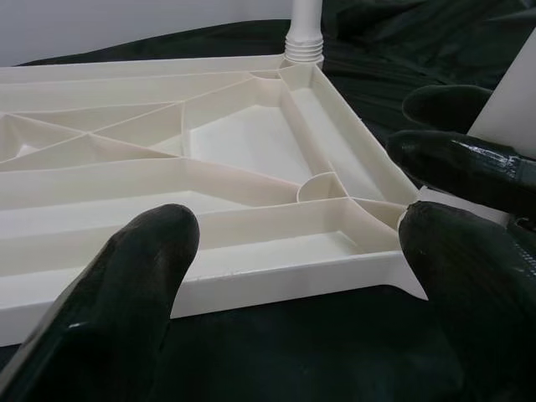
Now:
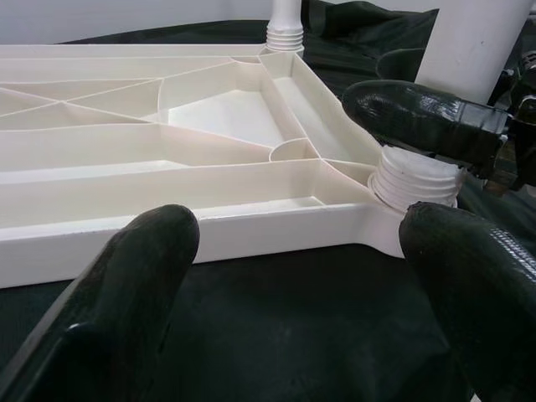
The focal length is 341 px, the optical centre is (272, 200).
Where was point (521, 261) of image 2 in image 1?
on the gripper
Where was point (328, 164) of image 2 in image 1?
moved
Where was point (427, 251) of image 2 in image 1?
on the gripper
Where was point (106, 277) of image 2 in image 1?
on the gripper
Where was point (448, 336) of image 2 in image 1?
on the gripper
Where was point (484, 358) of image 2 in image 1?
on the gripper
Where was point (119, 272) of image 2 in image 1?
on the gripper
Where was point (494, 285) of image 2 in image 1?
on the gripper
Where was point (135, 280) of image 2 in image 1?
on the gripper
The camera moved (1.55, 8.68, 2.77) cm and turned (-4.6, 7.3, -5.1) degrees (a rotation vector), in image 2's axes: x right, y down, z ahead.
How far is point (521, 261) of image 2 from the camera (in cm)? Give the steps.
In image 1: it moves with the camera, so can't triangulate
Depth ~ 6.4 cm
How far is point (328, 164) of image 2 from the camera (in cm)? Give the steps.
In image 1: it moved, so can't triangulate
Depth ~ 20.3 cm
